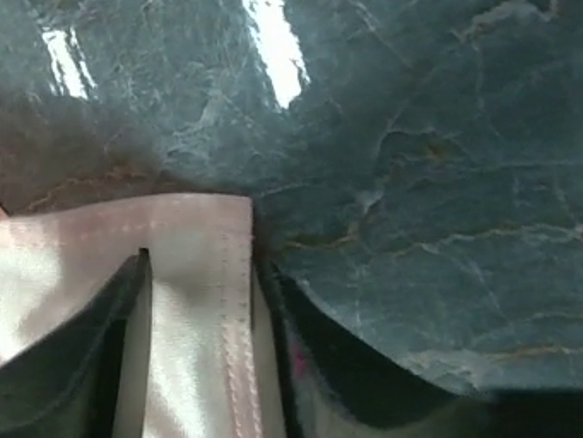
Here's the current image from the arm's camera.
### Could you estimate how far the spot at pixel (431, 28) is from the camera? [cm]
11.8 cm

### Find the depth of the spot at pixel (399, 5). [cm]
11.8 cm

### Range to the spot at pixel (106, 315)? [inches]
4.2 in

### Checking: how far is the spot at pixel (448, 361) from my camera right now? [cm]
14.9 cm

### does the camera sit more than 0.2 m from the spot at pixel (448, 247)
no

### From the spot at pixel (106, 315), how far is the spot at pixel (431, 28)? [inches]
2.9 in

